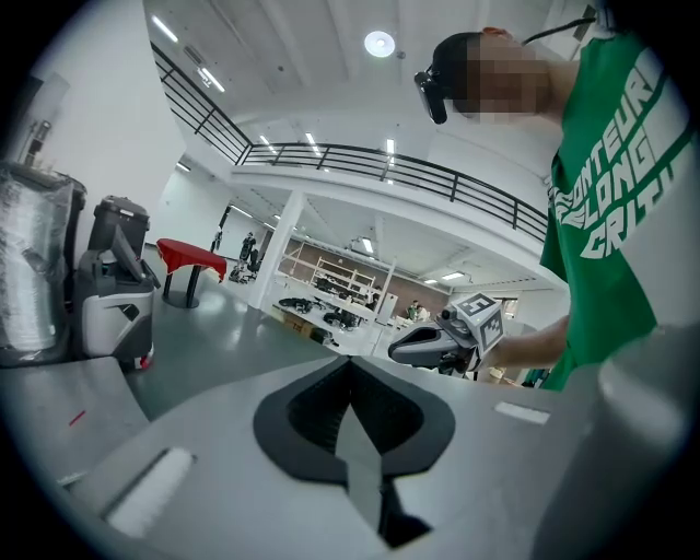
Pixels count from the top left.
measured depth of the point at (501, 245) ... 1.91 meters
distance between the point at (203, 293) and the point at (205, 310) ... 0.64 meters
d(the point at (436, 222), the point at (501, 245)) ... 1.07 meters
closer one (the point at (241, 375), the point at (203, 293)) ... the point at (241, 375)
